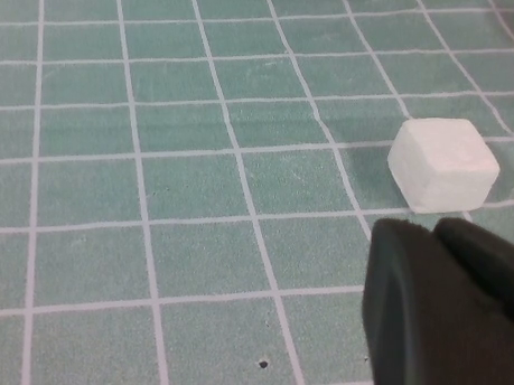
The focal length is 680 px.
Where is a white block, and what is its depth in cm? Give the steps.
Position in the image: (441, 165)
Edges: (444, 119), (444, 212)
Span in the image = 212 − 119 = 93 px
Real span ≈ 4.2 cm
Depth = focal length × real span / span in the image = 680 × 4.2 / 93 = 30.7 cm
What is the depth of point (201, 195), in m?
0.30
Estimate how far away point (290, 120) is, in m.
0.34
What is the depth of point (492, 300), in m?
0.09
